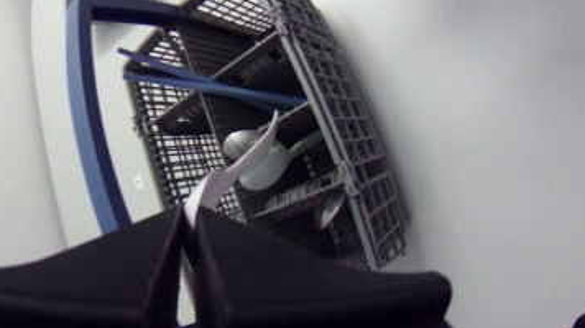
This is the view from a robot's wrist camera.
Query: please estimate depth for pixel (89, 217)
Answer in a sentence.
Result: The camera is 53.7 centimeters from pixel (89, 217).
Query: What's the z-distance of pixel (150, 5) from the camera? Answer in a sentence.
Result: I'd say 22.5 centimeters.
Query: Estimate the camera's range to pixel (9, 92). Tell me briefly.
Result: Roughly 57.8 centimeters from the viewpoint.
Query: closer to camera: pixel (147, 117) or pixel (102, 182)? Answer in a sentence.
Result: The nearer one is pixel (102, 182).
Query: As seen in the photo, which lies farther from the camera: pixel (36, 5) or pixel (125, 40)? Answer in a sentence.
Result: My answer is pixel (36, 5).
Query: How long would a straight line from pixel (9, 92) to pixel (150, 5) be? Answer in a sentence.
Result: They're about 58.6 centimeters apart.
Query: how far away is pixel (36, 5) from pixel (125, 40)
Tell me briefly.
Result: Straight line: 38.2 centimeters.
